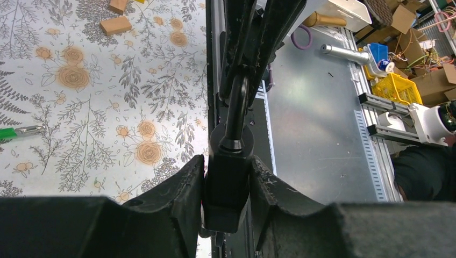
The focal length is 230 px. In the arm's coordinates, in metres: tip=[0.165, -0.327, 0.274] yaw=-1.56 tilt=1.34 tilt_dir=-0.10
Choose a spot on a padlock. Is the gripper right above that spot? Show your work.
Padlock: at (228, 199)
Spot straight below the gripper: (225, 160)
Error right in the image ≈ -0.005 m
Error up in the image ≈ -0.027 m
Image right, in the arm's axes = (cos(yaw), sin(yaw)) = (cos(-1.56), sin(-1.56)) = (0.011, -1.000)
Image up, in the arm's axes = (-sin(yaw), cos(yaw)) = (1.000, 0.011)
Move = error right * image right + error up * image up = -0.005 * (0.011, -1.000) + (-0.027) * (1.000, 0.011) = (-0.027, 0.005) m
Goal = tip + move = (0.165, -0.327) + (-0.027, 0.005) = (0.138, -0.322) m
Length of the move = sqrt((-0.027)^2 + 0.005^2) = 0.027 m
Lined up (within 0.02 m)? 0.027 >= 0.02, so no
